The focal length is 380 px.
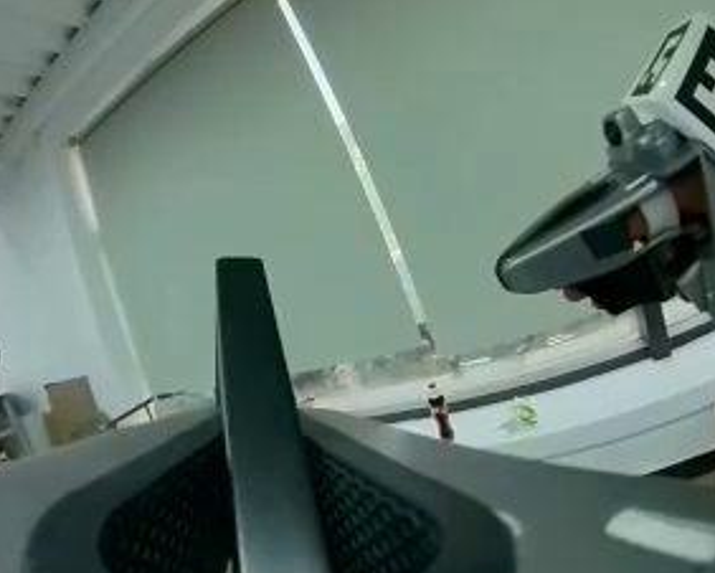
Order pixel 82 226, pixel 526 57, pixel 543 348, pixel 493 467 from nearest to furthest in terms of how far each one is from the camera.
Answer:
pixel 493 467 → pixel 526 57 → pixel 543 348 → pixel 82 226

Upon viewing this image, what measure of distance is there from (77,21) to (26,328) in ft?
7.845

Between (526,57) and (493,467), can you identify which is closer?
(493,467)

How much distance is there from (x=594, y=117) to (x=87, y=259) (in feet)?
8.930

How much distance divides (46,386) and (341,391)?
2292 millimetres

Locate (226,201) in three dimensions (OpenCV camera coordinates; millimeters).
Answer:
(-631, -412, 1754)

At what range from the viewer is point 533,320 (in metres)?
1.471

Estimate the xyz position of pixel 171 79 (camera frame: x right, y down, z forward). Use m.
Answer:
(-0.984, -1.124, 1.711)

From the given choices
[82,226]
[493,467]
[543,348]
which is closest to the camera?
[493,467]

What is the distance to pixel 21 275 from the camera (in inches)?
88.83

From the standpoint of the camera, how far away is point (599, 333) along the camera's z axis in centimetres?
155.9

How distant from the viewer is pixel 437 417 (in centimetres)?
149.5

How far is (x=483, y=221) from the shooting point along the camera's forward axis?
1451 mm

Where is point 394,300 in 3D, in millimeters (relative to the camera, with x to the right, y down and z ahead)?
(151, 58, 1608)

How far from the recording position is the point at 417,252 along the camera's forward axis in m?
1.549

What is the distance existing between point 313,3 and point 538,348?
179.9cm

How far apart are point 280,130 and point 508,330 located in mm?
1271

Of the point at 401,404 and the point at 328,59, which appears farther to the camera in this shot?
the point at 401,404

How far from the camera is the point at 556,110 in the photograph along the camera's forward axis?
50.68 inches

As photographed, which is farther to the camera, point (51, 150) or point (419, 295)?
point (51, 150)

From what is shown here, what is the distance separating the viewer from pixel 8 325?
98.37 inches

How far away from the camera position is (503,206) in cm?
141.9

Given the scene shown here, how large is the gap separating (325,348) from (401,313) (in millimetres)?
391
